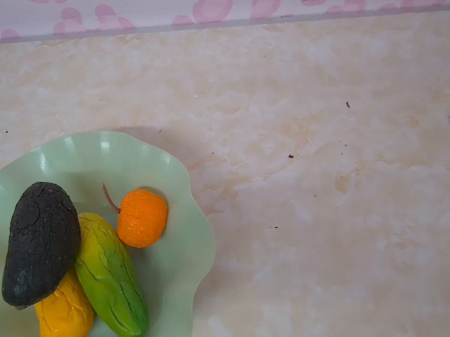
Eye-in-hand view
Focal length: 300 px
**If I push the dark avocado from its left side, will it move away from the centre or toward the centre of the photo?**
Toward the centre

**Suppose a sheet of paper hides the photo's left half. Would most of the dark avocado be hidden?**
Yes

